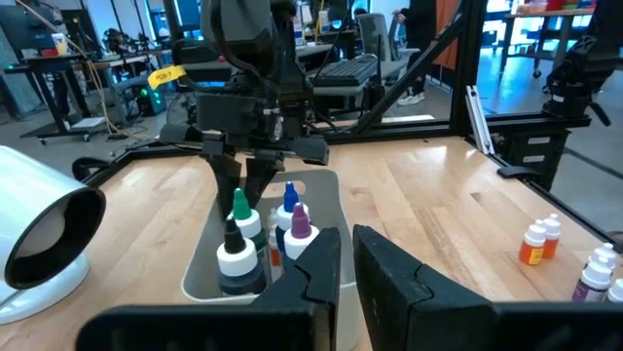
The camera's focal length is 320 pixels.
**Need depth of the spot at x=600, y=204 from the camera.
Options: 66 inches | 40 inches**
66 inches

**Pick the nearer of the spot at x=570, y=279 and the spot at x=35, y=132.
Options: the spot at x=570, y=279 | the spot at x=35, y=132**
the spot at x=570, y=279

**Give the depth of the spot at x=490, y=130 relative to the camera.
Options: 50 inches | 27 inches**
27 inches

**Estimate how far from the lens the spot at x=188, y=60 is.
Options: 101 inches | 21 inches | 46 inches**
46 inches

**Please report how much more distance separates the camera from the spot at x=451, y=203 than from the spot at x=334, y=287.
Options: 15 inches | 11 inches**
15 inches

